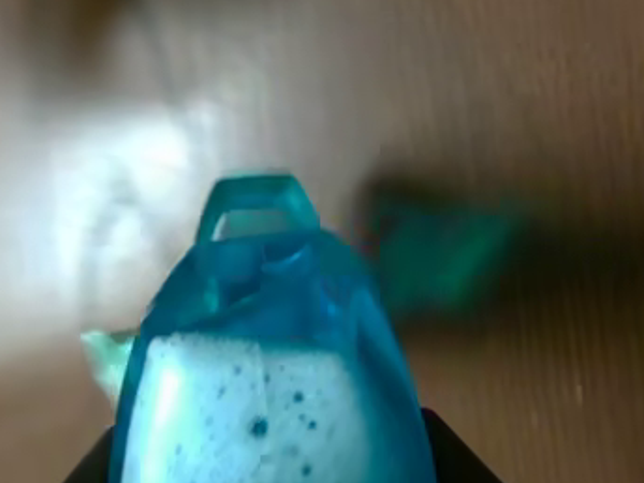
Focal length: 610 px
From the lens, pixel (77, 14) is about 24.1 centimetres away.
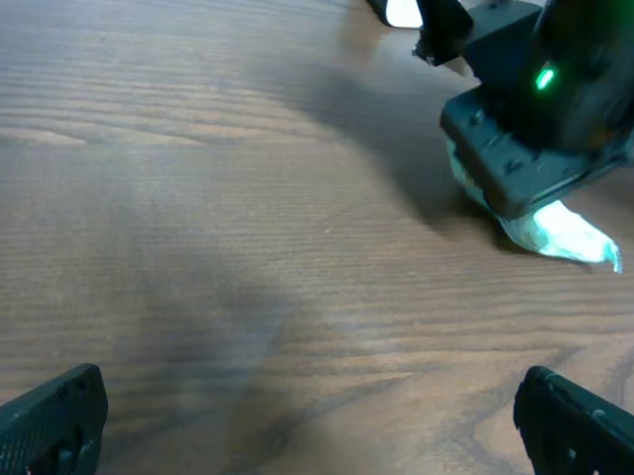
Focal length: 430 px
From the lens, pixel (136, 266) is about 22.7 centimetres away.
